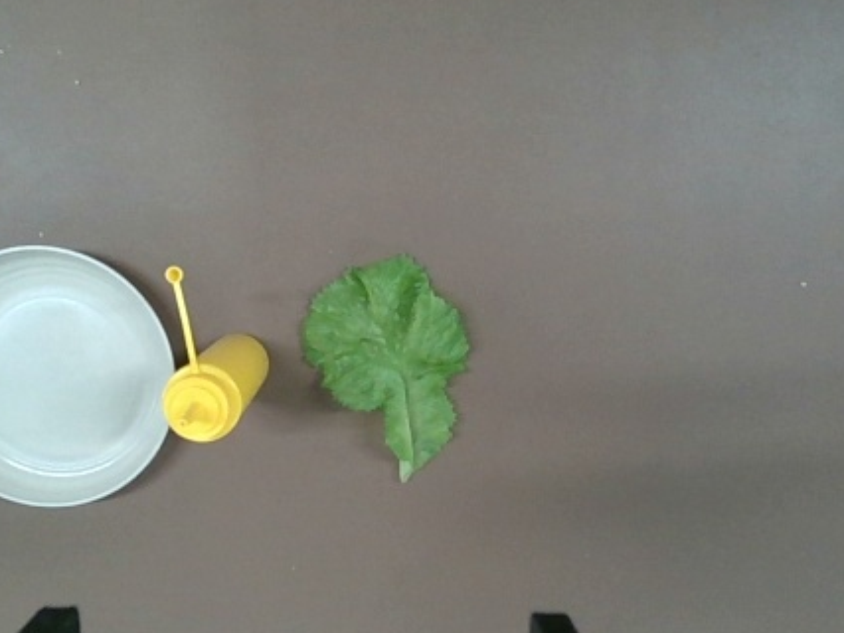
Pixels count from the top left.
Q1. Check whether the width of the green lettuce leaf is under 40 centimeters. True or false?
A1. True.

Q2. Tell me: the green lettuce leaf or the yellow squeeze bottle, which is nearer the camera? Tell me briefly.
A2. The yellow squeeze bottle, by the look of it.

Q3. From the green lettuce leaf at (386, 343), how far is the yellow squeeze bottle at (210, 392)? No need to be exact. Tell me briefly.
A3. Somewhere around 17 centimeters.

